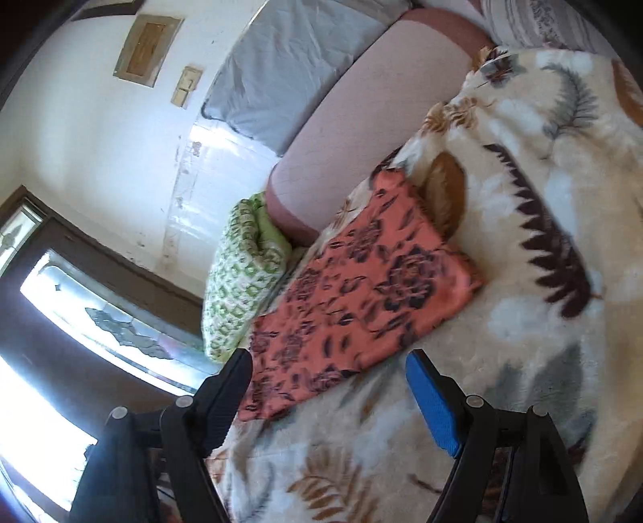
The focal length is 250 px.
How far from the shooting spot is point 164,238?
1151 mm

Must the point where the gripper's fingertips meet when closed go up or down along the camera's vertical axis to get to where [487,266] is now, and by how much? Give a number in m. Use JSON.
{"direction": "up", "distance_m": 0.051}

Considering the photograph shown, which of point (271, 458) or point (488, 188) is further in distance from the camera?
point (271, 458)

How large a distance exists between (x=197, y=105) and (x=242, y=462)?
1.104 metres

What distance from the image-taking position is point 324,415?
10.40 inches

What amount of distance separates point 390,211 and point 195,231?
1.122m

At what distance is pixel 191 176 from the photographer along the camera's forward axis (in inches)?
35.01

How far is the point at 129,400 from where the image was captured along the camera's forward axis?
2.656 feet

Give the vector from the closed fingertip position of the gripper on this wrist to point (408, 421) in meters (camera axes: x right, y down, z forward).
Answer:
(0.064, 0.074, 0.039)

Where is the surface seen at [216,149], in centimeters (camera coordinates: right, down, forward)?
(-43.7, -52.9, 80.4)

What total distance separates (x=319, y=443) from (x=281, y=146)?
744 mm

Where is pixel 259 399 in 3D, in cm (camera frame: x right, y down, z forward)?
(-11.7, 20.0, 38.5)

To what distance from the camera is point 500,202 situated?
0.596 feet

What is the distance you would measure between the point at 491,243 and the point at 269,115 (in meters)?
0.694

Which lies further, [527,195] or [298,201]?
[298,201]

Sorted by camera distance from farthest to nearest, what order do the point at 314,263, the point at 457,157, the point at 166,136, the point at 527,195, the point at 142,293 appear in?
the point at 142,293
the point at 166,136
the point at 314,263
the point at 457,157
the point at 527,195

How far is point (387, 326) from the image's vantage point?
0.755ft

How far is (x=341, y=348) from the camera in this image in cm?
27.1

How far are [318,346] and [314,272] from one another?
180mm

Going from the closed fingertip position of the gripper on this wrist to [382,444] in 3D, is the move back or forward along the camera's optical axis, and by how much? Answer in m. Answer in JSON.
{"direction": "forward", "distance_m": 0.045}

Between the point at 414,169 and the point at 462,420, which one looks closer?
the point at 462,420

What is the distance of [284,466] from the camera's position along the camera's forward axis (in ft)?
0.838

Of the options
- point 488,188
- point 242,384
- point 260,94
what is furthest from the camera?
point 260,94

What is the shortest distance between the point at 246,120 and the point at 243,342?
28.05 inches

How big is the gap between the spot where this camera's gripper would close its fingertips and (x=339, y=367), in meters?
0.139

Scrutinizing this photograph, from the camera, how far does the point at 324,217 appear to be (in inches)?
25.00

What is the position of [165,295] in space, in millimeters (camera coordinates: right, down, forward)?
(-941, 70, 1226)
